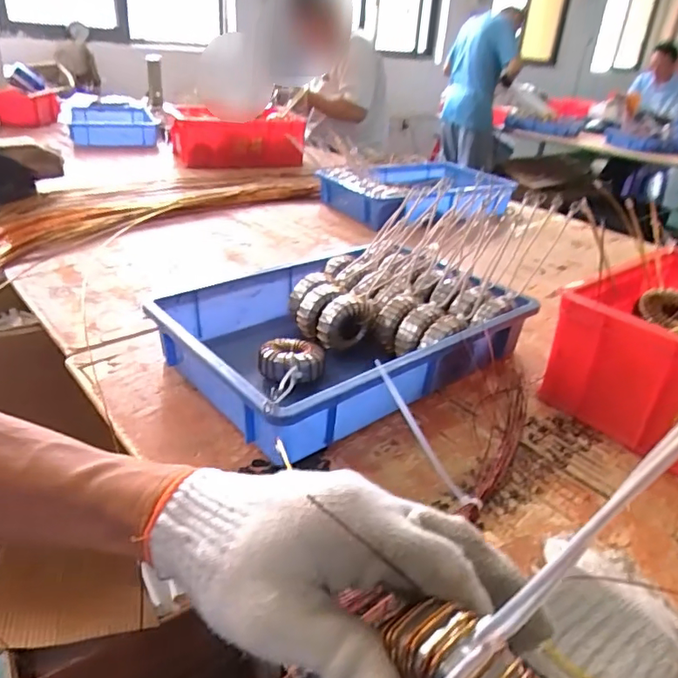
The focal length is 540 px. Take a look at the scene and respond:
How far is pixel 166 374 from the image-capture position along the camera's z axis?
0.664 m

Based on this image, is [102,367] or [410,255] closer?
[102,367]

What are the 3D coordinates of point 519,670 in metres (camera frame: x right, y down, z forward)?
(0.066, 0.120, 0.196)

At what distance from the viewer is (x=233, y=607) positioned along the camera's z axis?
0.224m

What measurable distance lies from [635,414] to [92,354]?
63.9 centimetres

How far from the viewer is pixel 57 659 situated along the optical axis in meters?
0.758

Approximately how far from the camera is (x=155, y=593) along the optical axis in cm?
90.1

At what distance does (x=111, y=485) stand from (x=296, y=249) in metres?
0.853

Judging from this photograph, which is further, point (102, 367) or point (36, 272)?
point (36, 272)

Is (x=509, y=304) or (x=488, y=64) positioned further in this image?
(x=488, y=64)

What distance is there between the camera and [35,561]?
83.9 centimetres

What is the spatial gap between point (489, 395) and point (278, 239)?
2.034 feet

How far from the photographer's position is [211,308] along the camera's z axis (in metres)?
0.720

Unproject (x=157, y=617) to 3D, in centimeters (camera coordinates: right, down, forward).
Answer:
(-30.1, 46.1, 89.5)

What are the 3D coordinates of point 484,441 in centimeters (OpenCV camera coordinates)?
(15.8, 11.1, 58.4)

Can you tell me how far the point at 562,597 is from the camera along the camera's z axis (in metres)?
0.298

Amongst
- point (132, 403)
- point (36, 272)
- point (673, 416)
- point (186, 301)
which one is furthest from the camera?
point (36, 272)

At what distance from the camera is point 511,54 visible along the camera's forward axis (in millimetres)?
2503

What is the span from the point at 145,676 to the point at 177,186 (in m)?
1.108

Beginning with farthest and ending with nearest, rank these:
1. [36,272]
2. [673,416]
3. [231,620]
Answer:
[36,272] → [673,416] → [231,620]

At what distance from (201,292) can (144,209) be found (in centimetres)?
64.2

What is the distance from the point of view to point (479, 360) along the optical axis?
0.677 meters

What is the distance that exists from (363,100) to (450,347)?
1.672m
